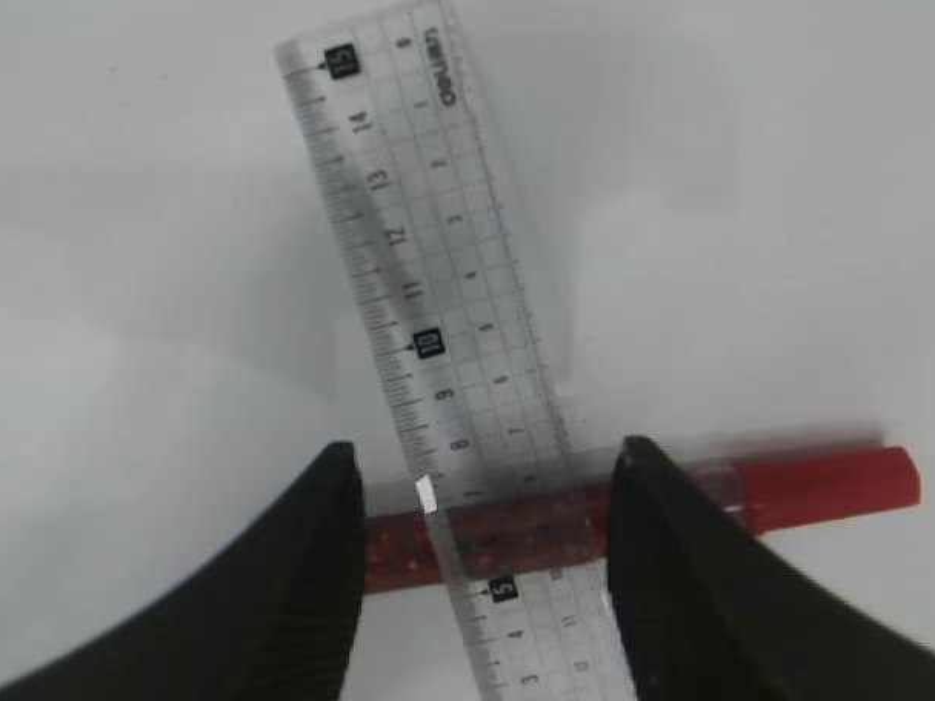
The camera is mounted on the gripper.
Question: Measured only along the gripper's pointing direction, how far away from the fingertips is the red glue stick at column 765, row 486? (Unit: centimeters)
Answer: 1.7

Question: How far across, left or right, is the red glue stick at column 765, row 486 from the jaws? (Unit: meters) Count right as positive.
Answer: +0.054

